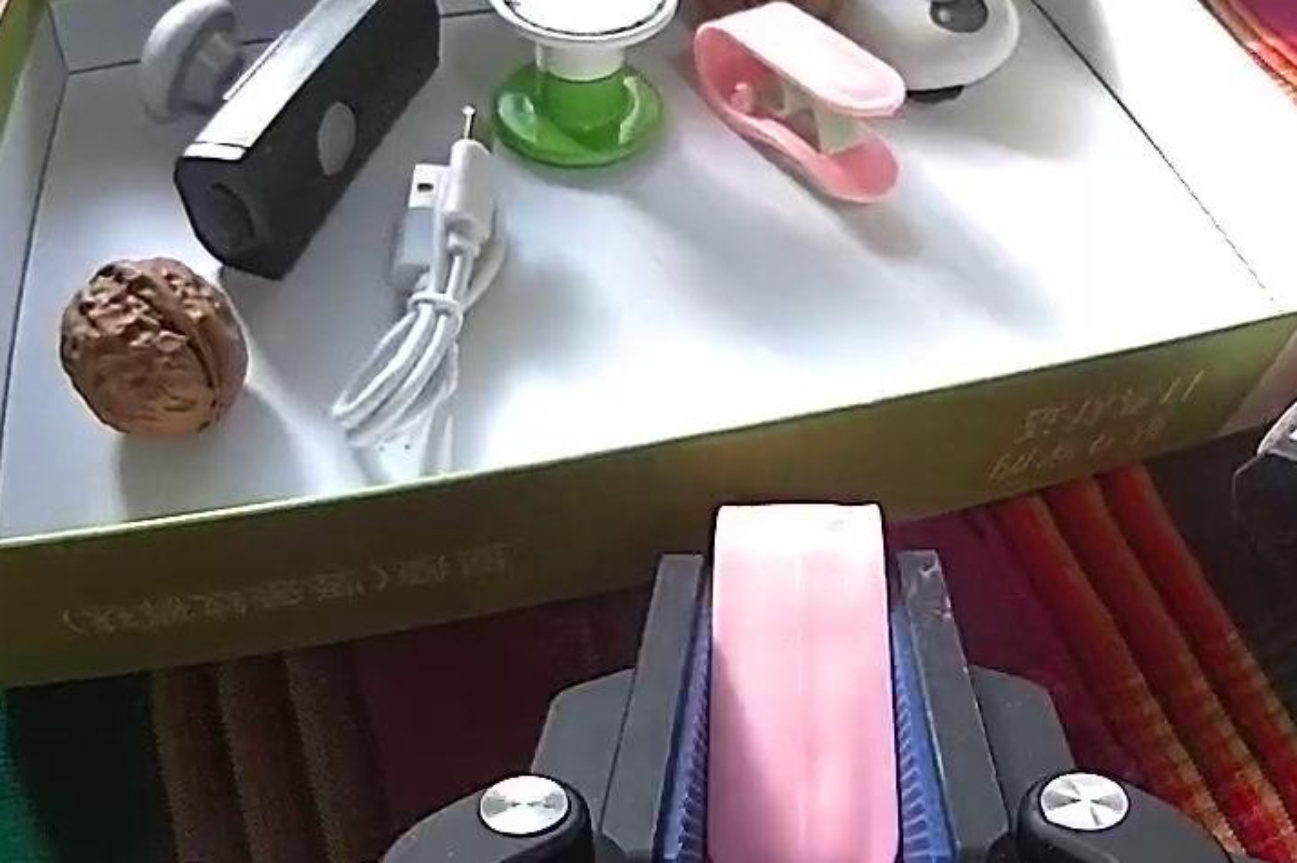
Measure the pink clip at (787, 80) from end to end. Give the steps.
Physical size ≈ 4.5 cm
Edge pixels: (706, 22), (893, 156)
Size in pixels = sqrt((893 - 706)^2 + (156 - 22)^2) = 230 px
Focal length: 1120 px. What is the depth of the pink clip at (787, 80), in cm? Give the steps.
Distance from the camera = focal length * physical size / size in pixels = 1120 * 4.5 / 230 = 21.9 cm
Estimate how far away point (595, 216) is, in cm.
20.0
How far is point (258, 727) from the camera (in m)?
0.13
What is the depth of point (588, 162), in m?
0.20
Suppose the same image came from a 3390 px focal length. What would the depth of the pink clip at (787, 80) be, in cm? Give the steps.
Distance from the camera = focal length * physical size / size in pixels = 3390 * 4.5 / 230 = 66.3 cm
